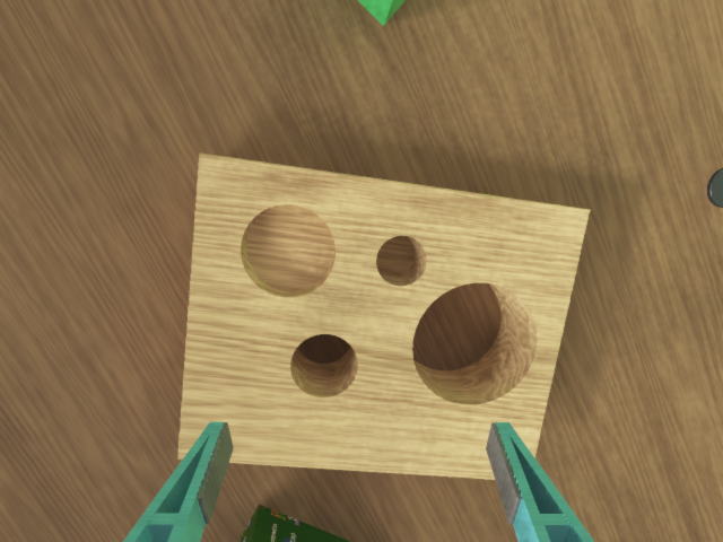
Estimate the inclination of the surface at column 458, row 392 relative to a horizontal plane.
90 deg
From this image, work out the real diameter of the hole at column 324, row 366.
2.5 centimetres
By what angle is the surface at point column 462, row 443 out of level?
0 deg
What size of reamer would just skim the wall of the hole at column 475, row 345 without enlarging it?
4.9 centimetres
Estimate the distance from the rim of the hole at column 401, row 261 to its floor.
1.9 centimetres
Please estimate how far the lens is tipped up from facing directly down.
11 deg
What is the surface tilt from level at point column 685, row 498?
0 deg
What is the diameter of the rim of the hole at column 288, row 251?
3.3 centimetres
